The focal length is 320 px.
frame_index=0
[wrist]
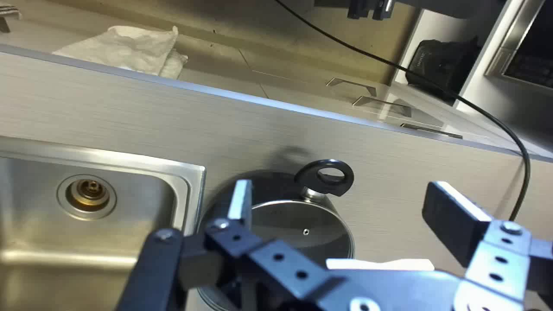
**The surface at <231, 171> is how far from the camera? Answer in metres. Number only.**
0.530

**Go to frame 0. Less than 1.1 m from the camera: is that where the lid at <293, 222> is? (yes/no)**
yes

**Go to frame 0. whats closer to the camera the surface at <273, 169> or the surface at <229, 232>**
surface at <229, 232>

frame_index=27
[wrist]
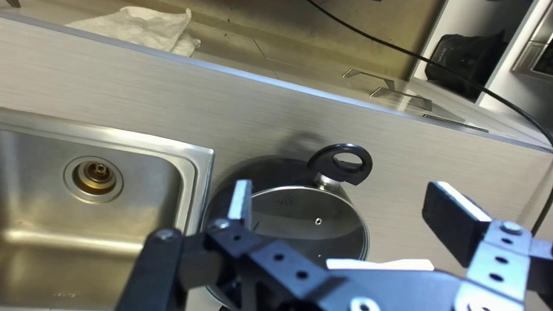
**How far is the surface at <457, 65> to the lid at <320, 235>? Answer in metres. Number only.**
1.015

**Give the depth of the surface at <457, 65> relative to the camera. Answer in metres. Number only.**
1.145

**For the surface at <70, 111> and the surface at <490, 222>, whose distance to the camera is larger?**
surface at <70, 111>

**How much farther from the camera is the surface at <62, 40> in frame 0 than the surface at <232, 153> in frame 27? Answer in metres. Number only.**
0.158

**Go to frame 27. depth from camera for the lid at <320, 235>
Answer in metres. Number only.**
0.447

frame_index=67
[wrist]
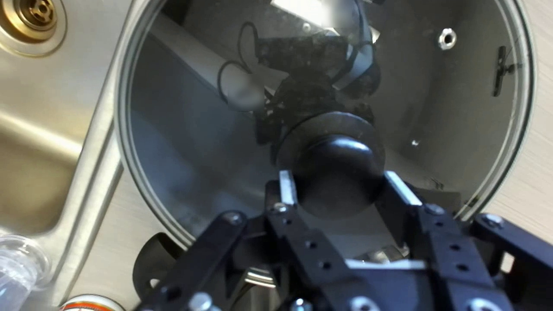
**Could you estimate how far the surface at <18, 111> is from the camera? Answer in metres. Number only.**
0.519

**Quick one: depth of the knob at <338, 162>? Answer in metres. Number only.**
0.153

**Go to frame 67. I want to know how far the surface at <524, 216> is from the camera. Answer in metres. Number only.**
0.378

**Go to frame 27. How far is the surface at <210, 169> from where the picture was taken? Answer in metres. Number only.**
0.511

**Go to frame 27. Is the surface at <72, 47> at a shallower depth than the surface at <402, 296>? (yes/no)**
no

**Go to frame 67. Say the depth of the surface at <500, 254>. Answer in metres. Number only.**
0.113

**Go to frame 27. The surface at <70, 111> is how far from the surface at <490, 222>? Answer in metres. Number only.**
0.495

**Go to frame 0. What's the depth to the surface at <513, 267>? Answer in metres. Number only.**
0.088

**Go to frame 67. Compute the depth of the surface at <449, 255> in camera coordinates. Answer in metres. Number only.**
0.093

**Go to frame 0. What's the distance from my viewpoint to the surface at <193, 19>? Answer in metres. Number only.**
1.239

